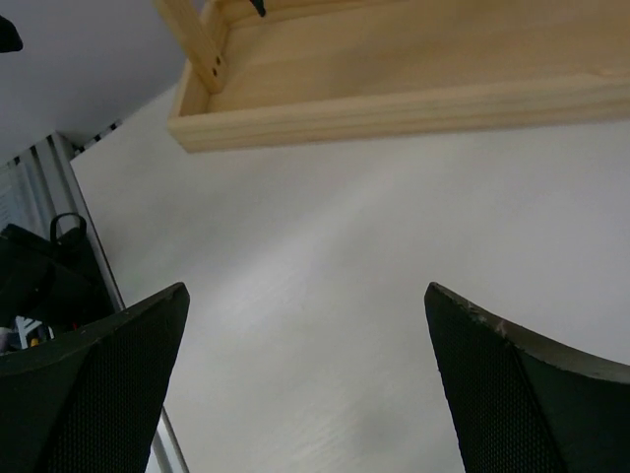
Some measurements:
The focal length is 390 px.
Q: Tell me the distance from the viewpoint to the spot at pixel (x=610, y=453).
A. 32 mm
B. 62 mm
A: B
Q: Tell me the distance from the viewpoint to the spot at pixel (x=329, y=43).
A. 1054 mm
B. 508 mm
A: B
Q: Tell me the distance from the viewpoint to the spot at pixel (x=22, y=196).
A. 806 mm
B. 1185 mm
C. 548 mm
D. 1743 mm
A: C
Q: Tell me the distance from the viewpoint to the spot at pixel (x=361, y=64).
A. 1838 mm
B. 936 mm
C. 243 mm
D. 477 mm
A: D
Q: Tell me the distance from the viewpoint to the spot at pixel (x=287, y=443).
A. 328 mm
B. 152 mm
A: A
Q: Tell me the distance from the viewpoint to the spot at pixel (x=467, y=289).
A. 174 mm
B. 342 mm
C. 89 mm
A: B
